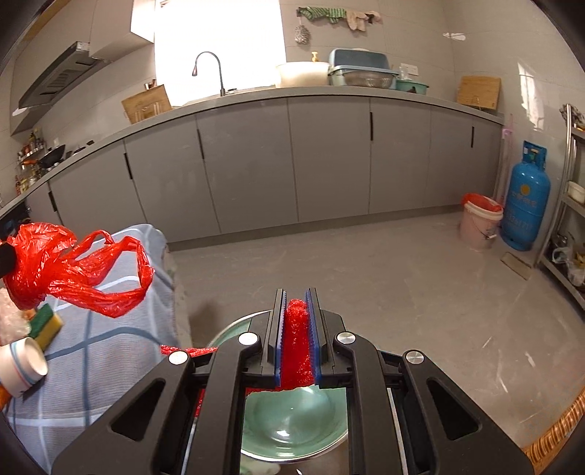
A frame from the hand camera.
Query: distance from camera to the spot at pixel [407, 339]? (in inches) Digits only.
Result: 25.5
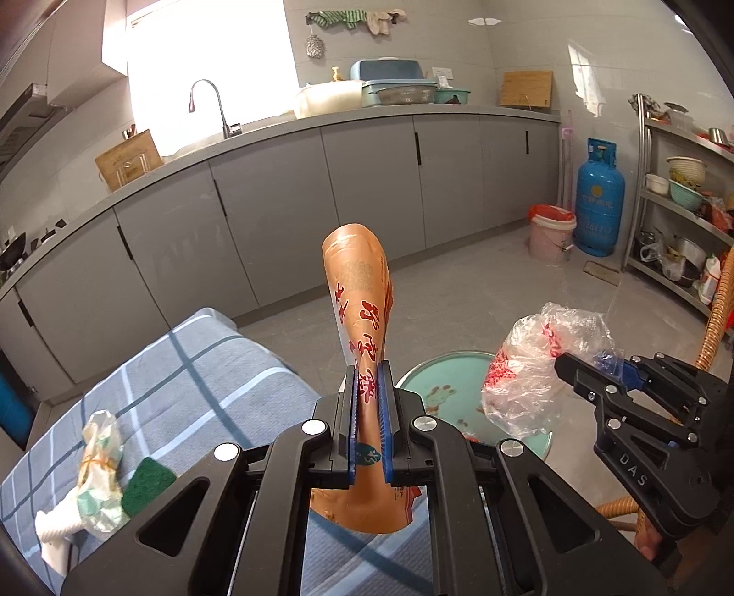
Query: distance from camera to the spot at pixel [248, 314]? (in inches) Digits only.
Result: 46.3
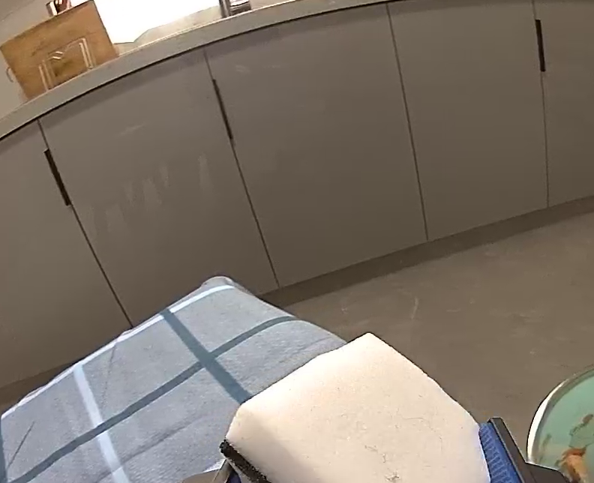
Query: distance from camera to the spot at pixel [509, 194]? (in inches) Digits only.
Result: 48.2
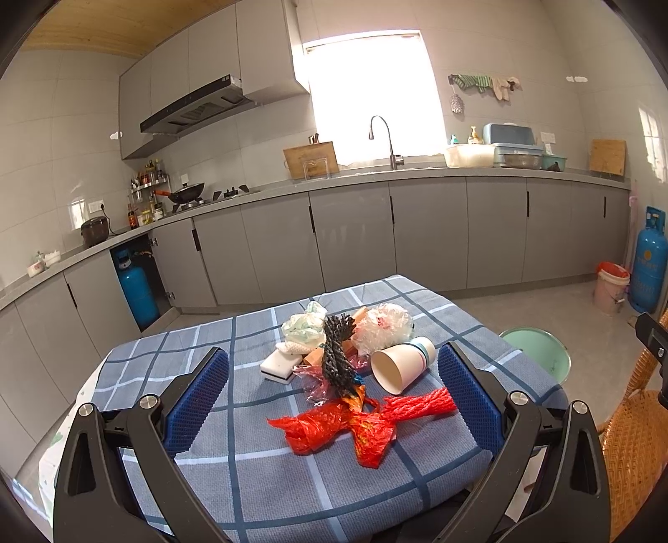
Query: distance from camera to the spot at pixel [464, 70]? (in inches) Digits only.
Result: 50.8
